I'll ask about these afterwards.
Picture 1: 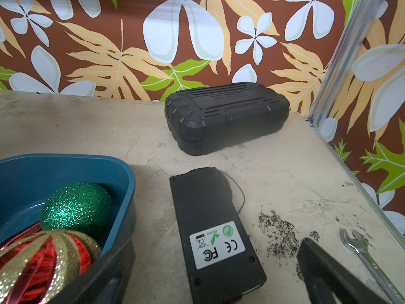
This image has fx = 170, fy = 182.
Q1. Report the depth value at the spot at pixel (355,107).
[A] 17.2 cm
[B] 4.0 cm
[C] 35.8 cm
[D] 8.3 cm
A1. [C] 35.8 cm

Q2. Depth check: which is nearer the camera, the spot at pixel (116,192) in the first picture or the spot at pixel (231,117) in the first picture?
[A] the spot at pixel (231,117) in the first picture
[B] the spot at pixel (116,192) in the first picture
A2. [B] the spot at pixel (116,192) in the first picture

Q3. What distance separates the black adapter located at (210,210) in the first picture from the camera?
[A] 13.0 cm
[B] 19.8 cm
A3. [B] 19.8 cm

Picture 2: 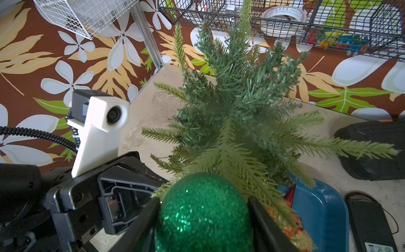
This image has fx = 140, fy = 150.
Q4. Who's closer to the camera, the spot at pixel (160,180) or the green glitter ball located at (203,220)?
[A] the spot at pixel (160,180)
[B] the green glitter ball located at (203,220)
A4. [B] the green glitter ball located at (203,220)

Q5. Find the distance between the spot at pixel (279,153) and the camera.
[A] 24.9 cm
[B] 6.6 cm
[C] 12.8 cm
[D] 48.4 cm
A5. [C] 12.8 cm

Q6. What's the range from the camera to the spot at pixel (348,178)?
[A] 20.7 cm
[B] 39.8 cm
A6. [B] 39.8 cm

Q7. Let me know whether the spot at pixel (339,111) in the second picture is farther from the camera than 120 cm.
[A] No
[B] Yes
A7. [A] No

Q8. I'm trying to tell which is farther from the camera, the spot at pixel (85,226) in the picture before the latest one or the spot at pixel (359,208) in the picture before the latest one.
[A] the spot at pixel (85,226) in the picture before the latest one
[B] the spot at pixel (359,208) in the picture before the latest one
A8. [B] the spot at pixel (359,208) in the picture before the latest one

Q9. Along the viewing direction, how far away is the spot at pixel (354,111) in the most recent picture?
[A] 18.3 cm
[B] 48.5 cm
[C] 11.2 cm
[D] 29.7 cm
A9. [B] 48.5 cm

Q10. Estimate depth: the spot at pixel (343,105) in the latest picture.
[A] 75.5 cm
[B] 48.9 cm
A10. [B] 48.9 cm

